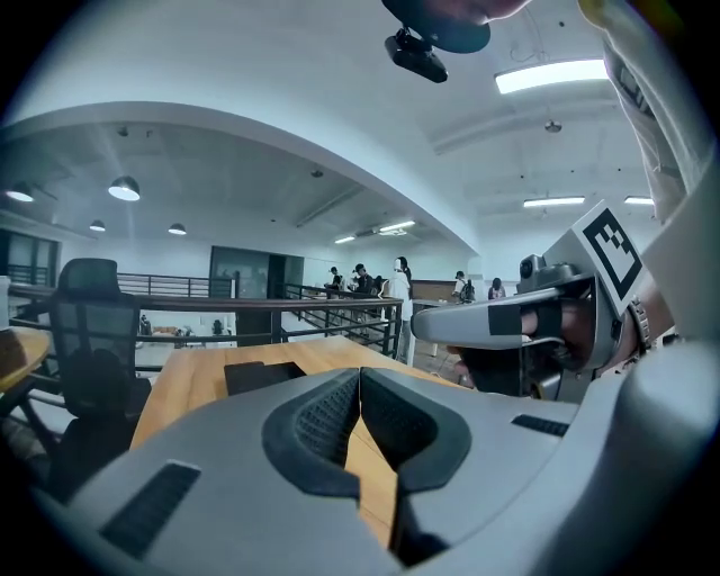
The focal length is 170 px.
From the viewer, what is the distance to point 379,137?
4.771 ft

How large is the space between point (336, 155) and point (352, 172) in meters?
0.236

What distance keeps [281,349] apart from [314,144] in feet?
4.746

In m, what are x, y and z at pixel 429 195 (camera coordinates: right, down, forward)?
(0.924, -1.231, 2.028)

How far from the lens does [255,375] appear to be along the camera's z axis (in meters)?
0.468

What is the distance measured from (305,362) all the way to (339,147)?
156.5 centimetres

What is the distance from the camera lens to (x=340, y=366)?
797 millimetres

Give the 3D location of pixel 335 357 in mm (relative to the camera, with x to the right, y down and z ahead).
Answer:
(-135, 392, 900)

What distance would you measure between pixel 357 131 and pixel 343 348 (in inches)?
74.11

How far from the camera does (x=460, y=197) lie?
9.191 feet

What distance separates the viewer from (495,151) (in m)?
1.854

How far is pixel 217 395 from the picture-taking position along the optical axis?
38.5cm

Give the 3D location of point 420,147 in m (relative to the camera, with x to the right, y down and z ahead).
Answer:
(0.840, -1.950, 1.919)

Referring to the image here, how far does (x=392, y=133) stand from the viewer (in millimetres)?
1572

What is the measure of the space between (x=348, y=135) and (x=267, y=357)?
5.860 ft

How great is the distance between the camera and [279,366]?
23.16 inches

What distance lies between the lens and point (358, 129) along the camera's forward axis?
127.7 centimetres
